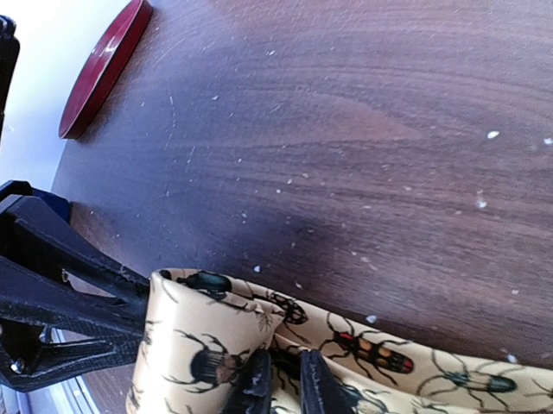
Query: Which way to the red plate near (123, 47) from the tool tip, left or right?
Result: Left, I think.
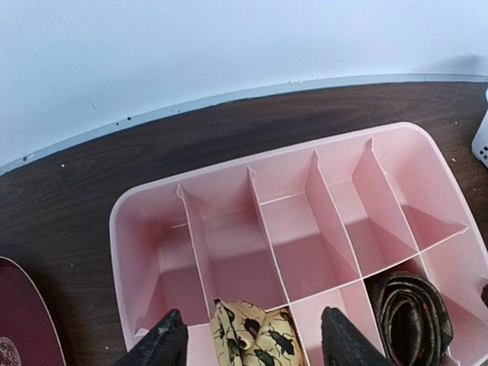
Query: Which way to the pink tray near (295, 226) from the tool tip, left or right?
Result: Right, I think.
